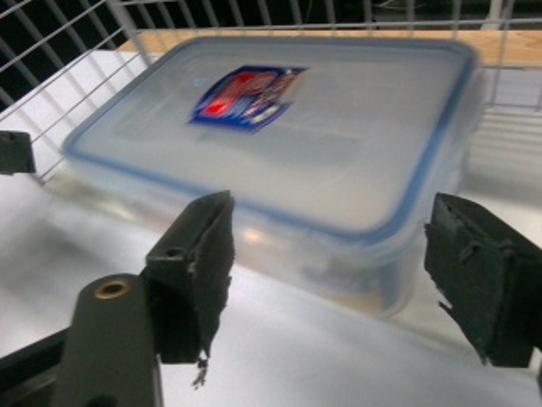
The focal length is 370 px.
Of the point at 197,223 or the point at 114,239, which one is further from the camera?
the point at 114,239

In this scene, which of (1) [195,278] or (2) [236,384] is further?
(2) [236,384]

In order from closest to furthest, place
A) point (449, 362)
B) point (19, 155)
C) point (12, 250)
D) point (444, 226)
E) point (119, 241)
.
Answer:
point (444, 226), point (449, 362), point (19, 155), point (119, 241), point (12, 250)

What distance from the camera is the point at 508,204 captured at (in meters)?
0.180

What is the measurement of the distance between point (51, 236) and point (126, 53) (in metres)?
0.309

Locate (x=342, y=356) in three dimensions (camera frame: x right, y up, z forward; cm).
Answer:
(3.4, -7.2, 17.0)

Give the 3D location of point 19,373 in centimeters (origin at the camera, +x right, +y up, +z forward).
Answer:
(-4.2, -2.9, 6.5)

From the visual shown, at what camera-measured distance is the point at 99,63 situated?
499 mm

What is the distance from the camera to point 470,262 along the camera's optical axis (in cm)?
7.8

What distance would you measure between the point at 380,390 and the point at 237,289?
9.2 centimetres

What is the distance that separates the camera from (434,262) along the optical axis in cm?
9.3

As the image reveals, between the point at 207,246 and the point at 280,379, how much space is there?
121 millimetres

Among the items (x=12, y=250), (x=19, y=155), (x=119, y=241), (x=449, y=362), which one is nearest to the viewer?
(x=449, y=362)

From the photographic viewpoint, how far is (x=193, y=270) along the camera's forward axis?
0.235 ft

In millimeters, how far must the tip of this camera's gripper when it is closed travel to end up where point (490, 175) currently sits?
136

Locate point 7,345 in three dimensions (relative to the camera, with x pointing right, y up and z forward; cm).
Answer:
(-16.1, -8.7, 23.5)

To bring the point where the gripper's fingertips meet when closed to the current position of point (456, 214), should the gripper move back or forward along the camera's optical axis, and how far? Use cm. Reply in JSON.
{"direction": "back", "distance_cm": 2.8}

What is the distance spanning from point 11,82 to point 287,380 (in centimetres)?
55.6

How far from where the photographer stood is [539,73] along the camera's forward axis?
0.805ft

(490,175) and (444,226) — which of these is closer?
(444,226)

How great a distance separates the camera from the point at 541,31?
30.0 cm

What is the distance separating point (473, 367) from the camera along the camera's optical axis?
15.0cm

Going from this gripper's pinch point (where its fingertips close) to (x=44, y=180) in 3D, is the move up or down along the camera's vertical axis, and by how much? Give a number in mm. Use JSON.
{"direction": "up", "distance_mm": 26}

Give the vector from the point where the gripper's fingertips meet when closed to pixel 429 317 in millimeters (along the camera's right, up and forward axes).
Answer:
(54, -44, 47)

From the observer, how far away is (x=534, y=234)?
0.166 metres

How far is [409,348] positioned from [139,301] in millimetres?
138
